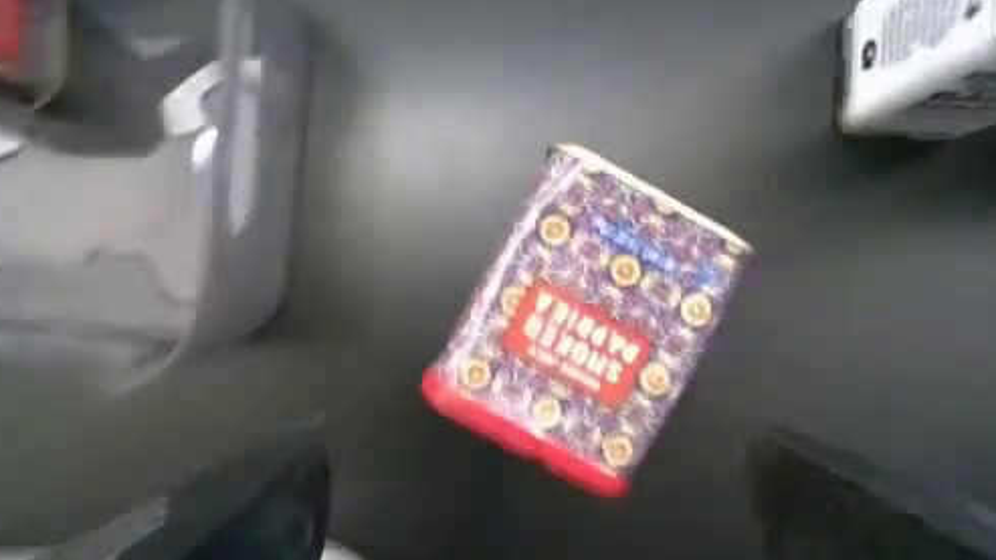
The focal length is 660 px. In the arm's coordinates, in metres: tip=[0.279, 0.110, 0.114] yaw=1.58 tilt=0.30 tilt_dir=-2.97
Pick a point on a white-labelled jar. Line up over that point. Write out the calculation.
White-labelled jar: pixel (966, 37)
Spot straight below the gripper: (528, 381)
Gap right in the picture ~ 0.109 m
Gap up in the picture ~ 0.089 m
Picture right, in the arm's axes = (cos(yaw), sin(yaw)) = (cos(1.58), sin(1.58)) = (-0.009, 1.000)
Picture up, in the arm's axes = (-sin(yaw), cos(yaw)) = (-1.000, -0.009)
Move = gap right * picture right + gap up * picture up = 0.109 * (-0.009, 1.000) + 0.089 * (-1.000, -0.009) = (-0.090, 0.108) m
New position = tip + move = (0.279, 0.110) + (-0.090, 0.108) = (0.189, 0.218) m
Distance to move = sqrt((-0.090)**2 + 0.108**2) = 0.141 m
Lined up already (within 0.02 m)? 0.141 >= 0.02, so no
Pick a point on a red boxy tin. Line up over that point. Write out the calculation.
Red boxy tin: pixel (590, 318)
Spot straight below the gripper: (528, 381)
Gap right in the picture ~ 0.017 m
Gap up in the picture ~ 0.018 m
Picture right, in the arm's axes = (cos(yaw), sin(yaw)) = (cos(1.58), sin(1.58)) = (-0.009, 1.000)
Picture up, in the arm's axes = (-sin(yaw), cos(yaw)) = (-1.000, -0.009)
Move = gap right * picture right + gap up * picture up = 0.017 * (-0.009, 1.000) + 0.018 * (-1.000, -0.009) = (-0.018, 0.017) m
New position = tip + move = (0.279, 0.110) + (-0.018, 0.017) = (0.261, 0.127) m
Distance to move = sqrt((-0.018)**2 + 0.017**2) = 0.025 m
Lined up already (within 0.02 m)? 0.025 >= 0.02, so no
